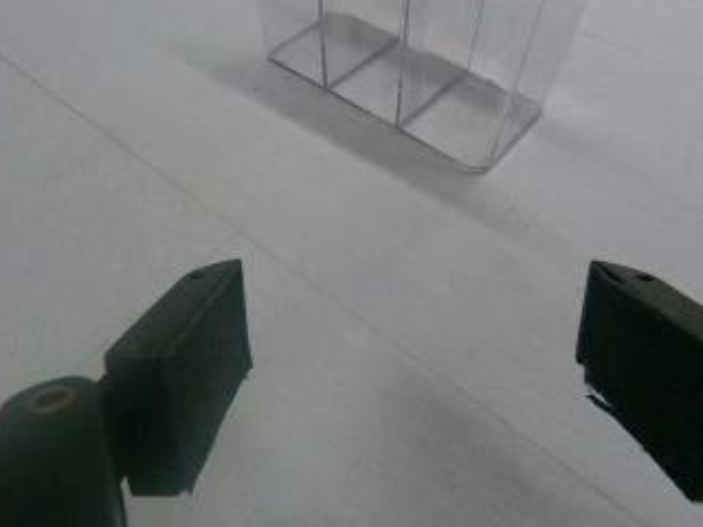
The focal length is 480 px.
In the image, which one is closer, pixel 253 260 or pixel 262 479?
pixel 262 479

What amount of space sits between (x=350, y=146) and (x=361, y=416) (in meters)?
0.115

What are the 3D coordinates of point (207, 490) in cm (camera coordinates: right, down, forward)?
(-3.9, 6.2, 13.1)

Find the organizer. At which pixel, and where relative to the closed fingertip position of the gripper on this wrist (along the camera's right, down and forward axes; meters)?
(416,71), offset (0.018, -0.098, 0.115)

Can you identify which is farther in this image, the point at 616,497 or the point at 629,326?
the point at 616,497

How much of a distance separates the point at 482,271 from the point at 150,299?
115 millimetres

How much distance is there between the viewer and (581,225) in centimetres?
18.1

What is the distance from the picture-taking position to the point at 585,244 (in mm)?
176

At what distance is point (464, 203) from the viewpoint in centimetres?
18.8

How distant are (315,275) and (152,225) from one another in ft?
0.218

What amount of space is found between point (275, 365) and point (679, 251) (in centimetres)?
15.4

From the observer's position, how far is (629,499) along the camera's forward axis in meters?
0.128

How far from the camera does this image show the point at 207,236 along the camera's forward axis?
18.0 cm

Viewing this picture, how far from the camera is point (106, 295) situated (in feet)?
0.545

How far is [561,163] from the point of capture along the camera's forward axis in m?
0.200

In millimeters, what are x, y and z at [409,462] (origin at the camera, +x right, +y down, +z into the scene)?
(17, 56, 134)

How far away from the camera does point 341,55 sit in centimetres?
23.2

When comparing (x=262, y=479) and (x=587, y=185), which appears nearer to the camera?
(x=262, y=479)
